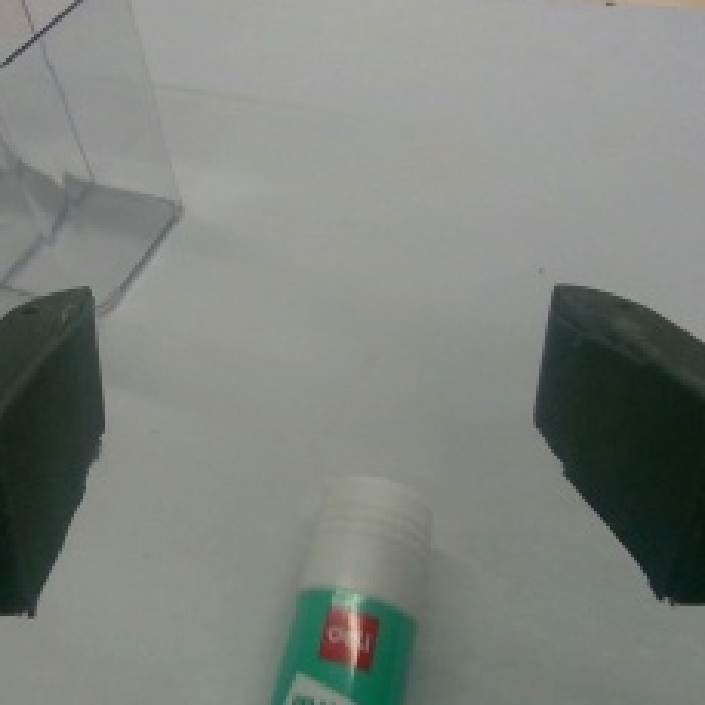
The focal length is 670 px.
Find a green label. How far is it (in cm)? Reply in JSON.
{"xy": [352, 635], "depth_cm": 12.6}
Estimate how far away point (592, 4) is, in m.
0.311
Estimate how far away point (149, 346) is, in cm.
20.8
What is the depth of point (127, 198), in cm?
21.4
